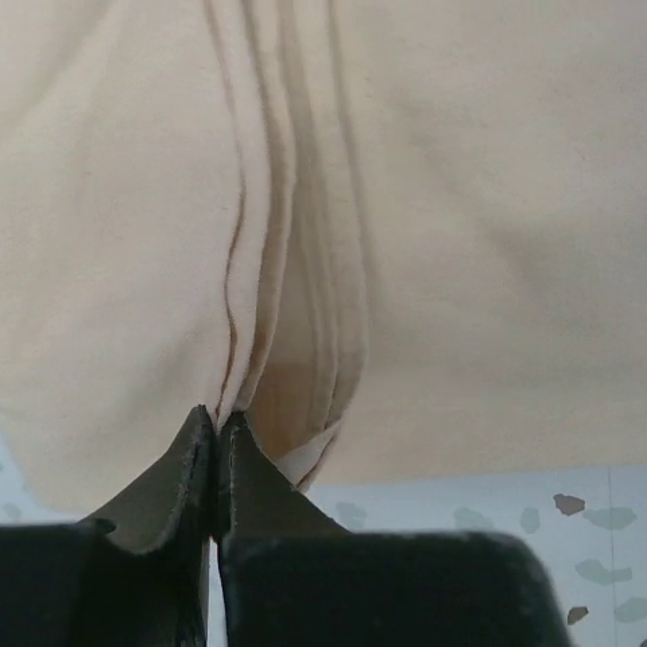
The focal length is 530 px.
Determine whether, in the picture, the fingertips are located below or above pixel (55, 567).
above
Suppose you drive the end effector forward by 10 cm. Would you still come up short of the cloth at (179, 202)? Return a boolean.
false
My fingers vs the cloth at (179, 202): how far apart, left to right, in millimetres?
left: 14 mm
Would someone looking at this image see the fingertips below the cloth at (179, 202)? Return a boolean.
true
